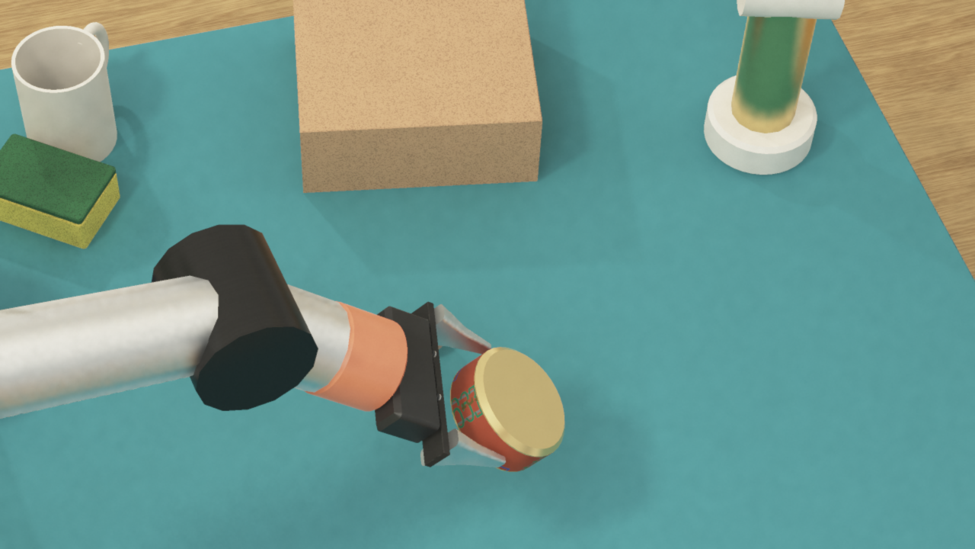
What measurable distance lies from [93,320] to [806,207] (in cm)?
74.3

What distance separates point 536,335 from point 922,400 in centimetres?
31.1

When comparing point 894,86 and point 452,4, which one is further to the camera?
point 894,86

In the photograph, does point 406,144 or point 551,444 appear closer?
point 551,444

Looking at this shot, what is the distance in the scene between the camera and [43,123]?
1.703 metres

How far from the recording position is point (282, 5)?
2.860 metres

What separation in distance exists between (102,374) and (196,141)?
0.585m

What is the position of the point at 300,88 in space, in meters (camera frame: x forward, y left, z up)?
(1.708, 0.156, 0.154)

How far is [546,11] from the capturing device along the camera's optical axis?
6.181ft

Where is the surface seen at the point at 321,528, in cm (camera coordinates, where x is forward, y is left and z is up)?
(154.1, 12.4, -19.1)

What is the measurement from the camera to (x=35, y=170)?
169.5 centimetres

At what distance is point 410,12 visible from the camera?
176.7 cm

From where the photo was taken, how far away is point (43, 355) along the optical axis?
1.184 metres

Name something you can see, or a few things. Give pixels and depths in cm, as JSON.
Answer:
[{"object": "can", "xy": [508, 407], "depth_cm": 142.8}, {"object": "sponge", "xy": [55, 191], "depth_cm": 168.3}]

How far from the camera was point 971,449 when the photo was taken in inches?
63.20

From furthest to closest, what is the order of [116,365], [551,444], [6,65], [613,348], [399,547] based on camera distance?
[6,65]
[613,348]
[399,547]
[551,444]
[116,365]

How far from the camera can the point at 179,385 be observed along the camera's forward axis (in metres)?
1.616

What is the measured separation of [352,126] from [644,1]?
35.7 centimetres
